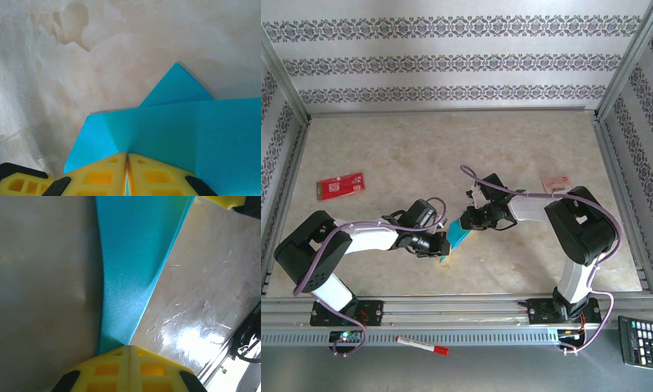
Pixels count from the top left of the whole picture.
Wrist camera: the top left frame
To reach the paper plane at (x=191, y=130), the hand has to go right.
